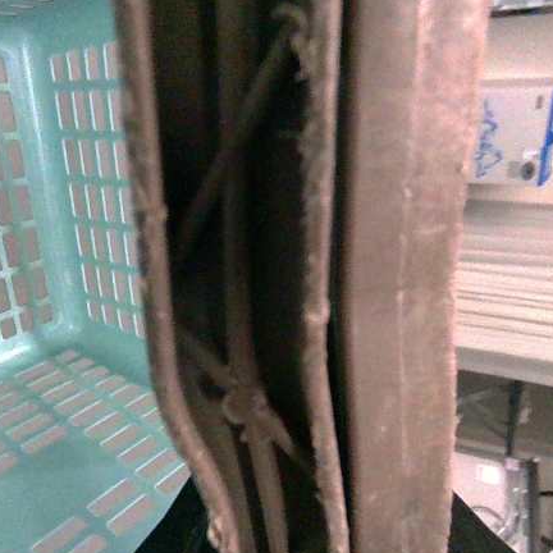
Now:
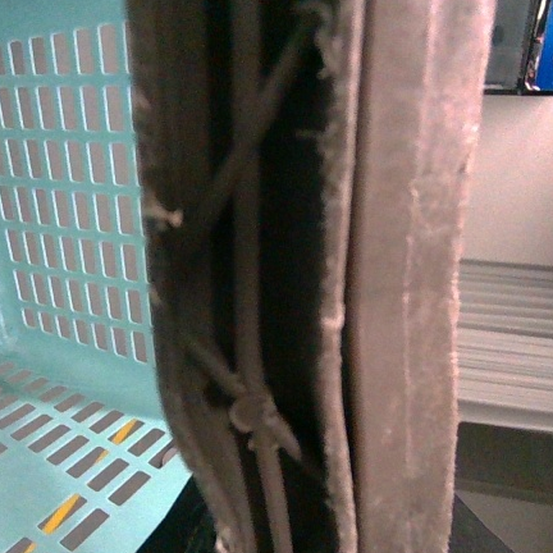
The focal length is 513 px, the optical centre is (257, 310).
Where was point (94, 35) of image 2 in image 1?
out of view
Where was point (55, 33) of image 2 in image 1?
out of view
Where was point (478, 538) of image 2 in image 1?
on the gripper
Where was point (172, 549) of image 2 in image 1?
on the gripper
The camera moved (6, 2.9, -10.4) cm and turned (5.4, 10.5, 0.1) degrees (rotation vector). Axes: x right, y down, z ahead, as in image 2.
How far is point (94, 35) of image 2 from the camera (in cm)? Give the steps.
Match in image 1: out of view, so can't triangulate
Estimated depth ≈ 25.4 cm
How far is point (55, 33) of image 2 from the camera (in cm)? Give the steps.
Match in image 1: out of view, so can't triangulate
Estimated depth ≈ 26.3 cm
